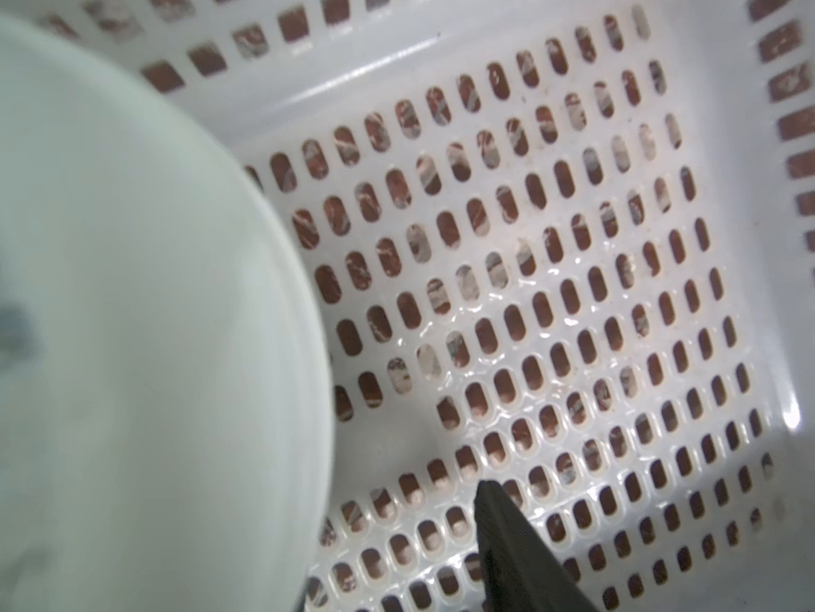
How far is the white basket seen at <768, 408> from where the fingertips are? That's about 0.127 m.
